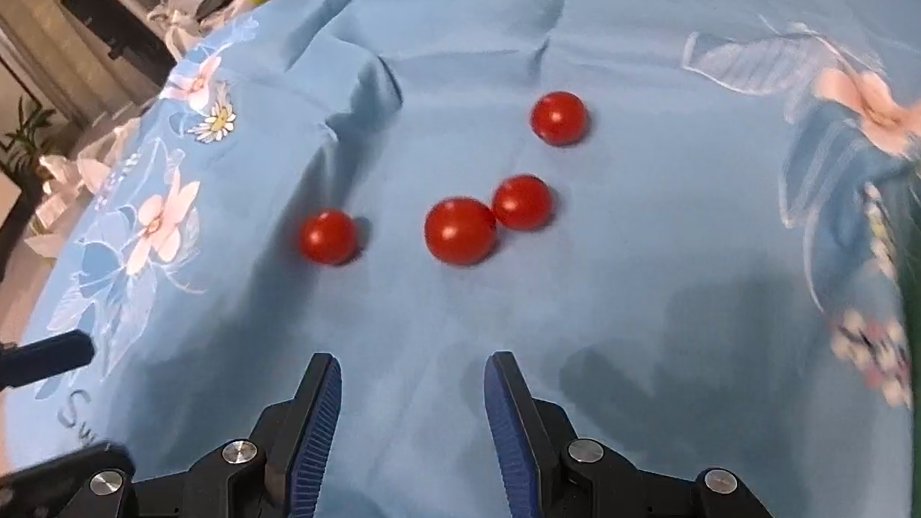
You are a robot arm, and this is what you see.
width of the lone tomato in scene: 3.1 cm
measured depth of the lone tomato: 22.6 cm
